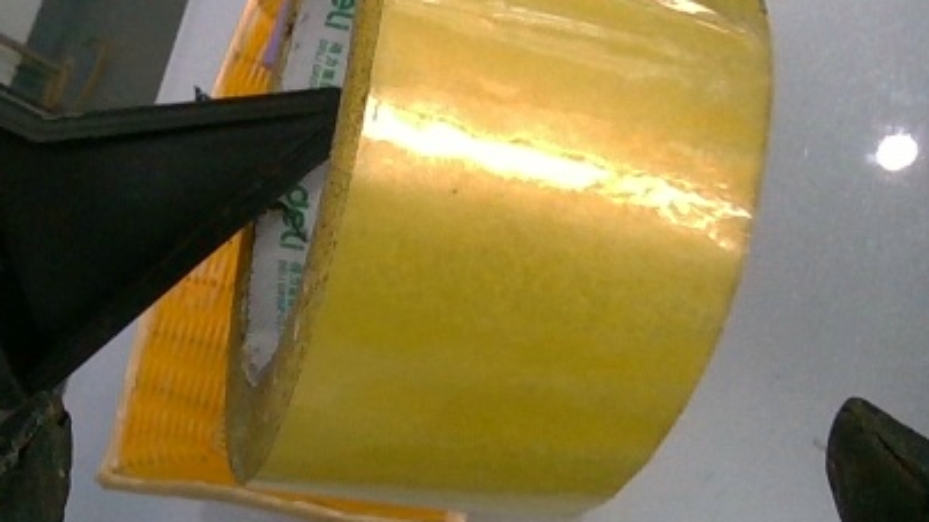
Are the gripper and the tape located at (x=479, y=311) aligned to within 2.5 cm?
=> yes
